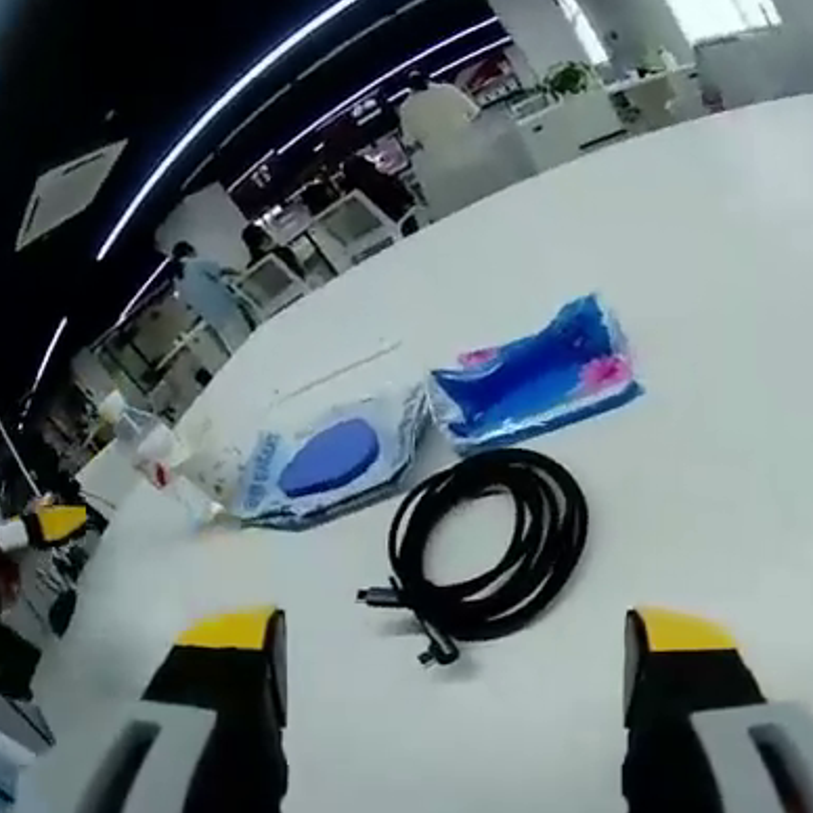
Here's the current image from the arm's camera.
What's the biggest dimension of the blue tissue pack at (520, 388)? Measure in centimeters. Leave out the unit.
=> 13.5
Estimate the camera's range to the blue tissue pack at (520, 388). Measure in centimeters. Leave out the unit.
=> 29.6
